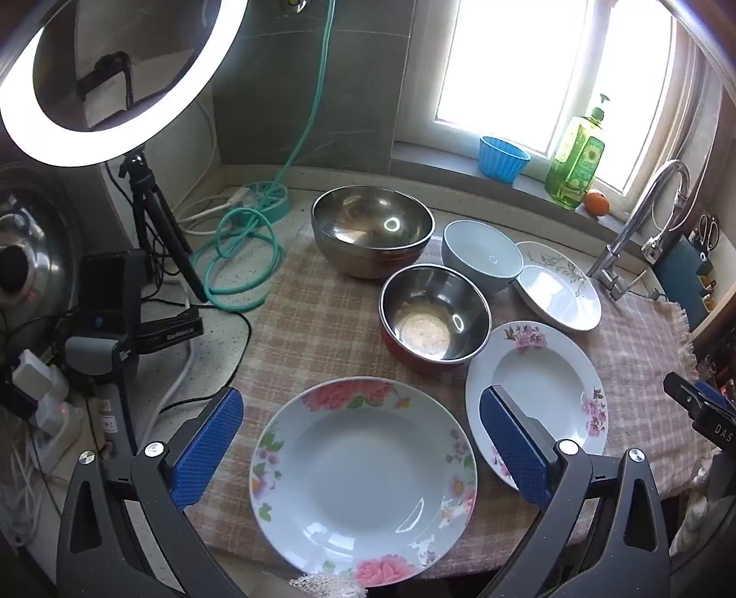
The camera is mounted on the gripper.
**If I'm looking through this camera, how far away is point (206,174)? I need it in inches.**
18.1 inches

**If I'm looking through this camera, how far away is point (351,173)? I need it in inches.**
19.6 inches

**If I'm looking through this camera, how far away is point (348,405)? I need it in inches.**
9.0 inches

